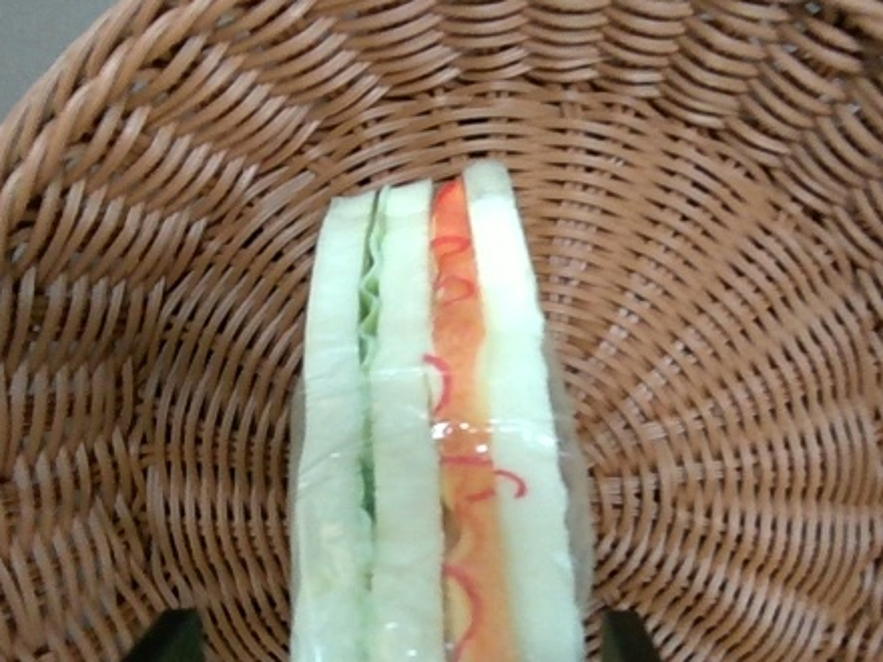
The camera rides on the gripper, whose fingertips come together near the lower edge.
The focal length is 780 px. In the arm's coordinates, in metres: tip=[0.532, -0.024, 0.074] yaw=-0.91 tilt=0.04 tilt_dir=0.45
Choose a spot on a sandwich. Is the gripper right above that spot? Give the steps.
Sandwich: at (406, 654)
Going straight down, the gripper lands at: (407, 632)
Error right in the image ≈ 0.002 m
Error up in the image ≈ 0.014 m (measured in the arm's xy plane; from this camera angle, the point appears below the landing spot)
Image right, in the arm's axes = (cos(yaw), sin(yaw)) = (cos(-0.91), sin(-0.91)) = (0.614, -0.790)
Image up, in the arm's axes = (-sin(yaw), cos(yaw)) = (0.790, 0.614)
Move = error right * image right + error up * image up = 0.002 * (0.614, -0.790) + 0.014 * (0.790, 0.614) = (0.012, 0.007) m
New position = tip + move = (0.532, -0.024) + (0.012, 0.007) = (0.544, -0.017) m
Distance to move = sqrt(0.012^2 + 0.007^2) = 0.014 m
Lined up (within 0.02 m)? 0.014 < 0.02, so yes
